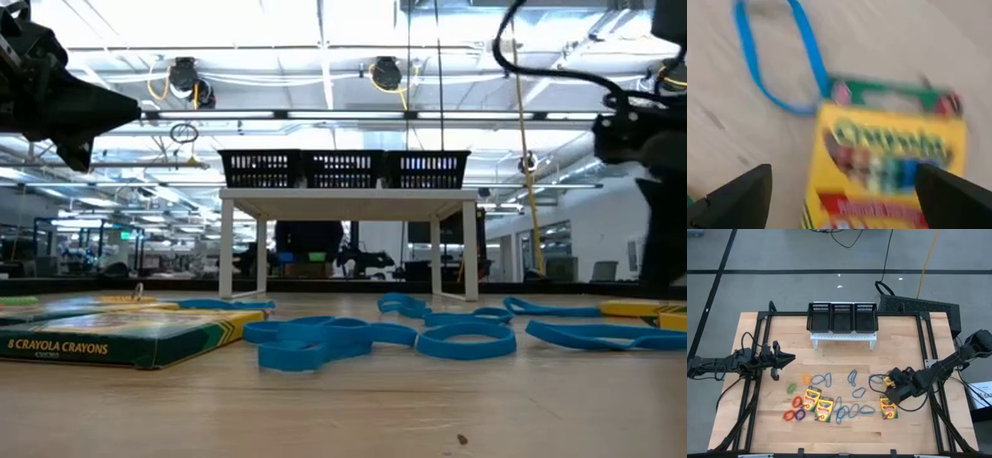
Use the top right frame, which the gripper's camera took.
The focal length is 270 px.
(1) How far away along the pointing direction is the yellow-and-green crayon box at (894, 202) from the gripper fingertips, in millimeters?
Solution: about 11mm
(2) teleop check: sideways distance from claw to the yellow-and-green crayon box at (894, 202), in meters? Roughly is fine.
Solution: right: 0.03m
